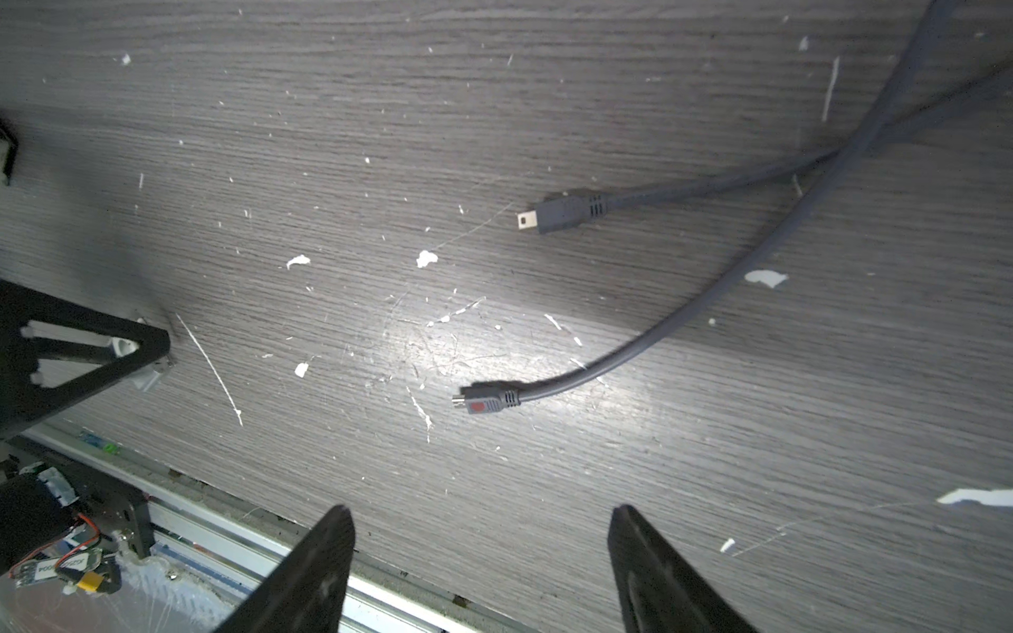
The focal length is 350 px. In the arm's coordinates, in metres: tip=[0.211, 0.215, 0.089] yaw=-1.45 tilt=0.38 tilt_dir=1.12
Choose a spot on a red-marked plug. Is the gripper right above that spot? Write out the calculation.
Red-marked plug: pixel (486, 402)
Spot straight below the gripper: (541, 397)
Offset right in the image ≈ -0.027 m
Offset up in the image ≈ -0.007 m
Image right, in the arm's axes = (cos(yaw), sin(yaw)) = (cos(-1.45), sin(-1.45)) = (0.121, -0.993)
Image up, in the arm's axes = (-sin(yaw), cos(yaw)) = (0.993, 0.121)
Move = offset right × image right + offset up × image up = -0.027 × (0.121, -0.993) + (-0.007) × (0.993, 0.121) = (-0.010, 0.026) m
Target = tip + move = (0.211, 0.215) + (-0.010, 0.026) = (0.201, 0.241) m
Length of the move = √((-0.010)² + 0.026²) = 0.028 m
Lined up (within 0.02 m)? 0.028 ≥ 0.02, so no
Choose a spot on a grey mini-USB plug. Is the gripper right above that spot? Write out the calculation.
Grey mini-USB plug: pixel (560, 212)
Spot straight below the gripper: (541, 397)
Offset right in the image ≈ 0.005 m
Offset up in the image ≈ 0.076 m
Image right, in the arm's axes = (cos(yaw), sin(yaw)) = (cos(-1.45), sin(-1.45)) = (0.121, -0.993)
Image up, in the arm's axes = (-sin(yaw), cos(yaw)) = (0.993, 0.121)
Move = offset right × image right + offset up × image up = 0.005 × (0.121, -0.993) + 0.076 × (0.993, 0.121) = (0.076, 0.004) m
Target = tip + move = (0.211, 0.215) + (0.076, 0.004) = (0.287, 0.219) m
Length of the move = √(0.076² + 0.004²) = 0.076 m
Lined up (within 0.02 m)? 0.076 ≥ 0.02, so no
